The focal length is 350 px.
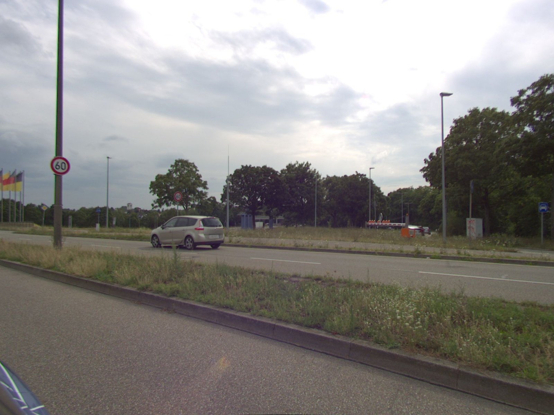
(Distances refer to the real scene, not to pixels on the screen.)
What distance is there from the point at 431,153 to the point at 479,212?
1513 centimetres

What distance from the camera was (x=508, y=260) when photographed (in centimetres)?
1115

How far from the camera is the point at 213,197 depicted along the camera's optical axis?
54.4m

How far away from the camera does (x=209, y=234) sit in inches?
611

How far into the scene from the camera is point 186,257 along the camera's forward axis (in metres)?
11.8

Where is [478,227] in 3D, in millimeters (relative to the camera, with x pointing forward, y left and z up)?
(31384, -18488, -1817)

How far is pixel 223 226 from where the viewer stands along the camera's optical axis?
613 inches

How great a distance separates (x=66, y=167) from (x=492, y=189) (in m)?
37.4

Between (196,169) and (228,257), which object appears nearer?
(228,257)

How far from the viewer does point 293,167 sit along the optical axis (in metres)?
64.9

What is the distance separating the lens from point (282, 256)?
12.6m

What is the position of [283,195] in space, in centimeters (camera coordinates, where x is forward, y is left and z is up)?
(5680, -112, 193)

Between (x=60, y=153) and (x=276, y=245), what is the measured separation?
9.68 metres

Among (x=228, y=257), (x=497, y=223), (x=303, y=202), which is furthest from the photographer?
(x=303, y=202)

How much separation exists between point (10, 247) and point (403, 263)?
12.6m

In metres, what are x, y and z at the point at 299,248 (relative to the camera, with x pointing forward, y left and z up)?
(16.11, -1.04, -1.86)

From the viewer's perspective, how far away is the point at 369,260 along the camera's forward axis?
11110 millimetres

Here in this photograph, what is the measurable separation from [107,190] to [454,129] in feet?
125

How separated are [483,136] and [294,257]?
90.7 feet

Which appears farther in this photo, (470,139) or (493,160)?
(470,139)

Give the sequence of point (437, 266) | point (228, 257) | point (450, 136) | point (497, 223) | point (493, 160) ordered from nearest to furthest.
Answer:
point (437, 266), point (228, 257), point (493, 160), point (450, 136), point (497, 223)

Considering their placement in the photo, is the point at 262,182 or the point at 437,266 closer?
the point at 437,266

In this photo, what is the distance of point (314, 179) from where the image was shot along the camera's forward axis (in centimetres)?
6281
